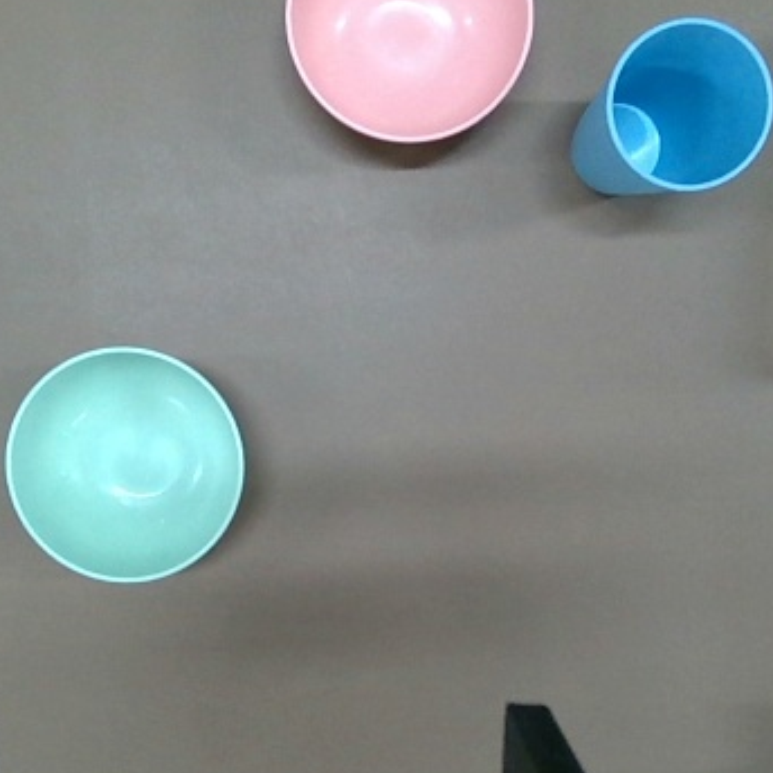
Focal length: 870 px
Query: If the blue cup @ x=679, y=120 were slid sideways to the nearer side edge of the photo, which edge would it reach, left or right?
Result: right
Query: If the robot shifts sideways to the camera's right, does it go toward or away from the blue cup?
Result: toward
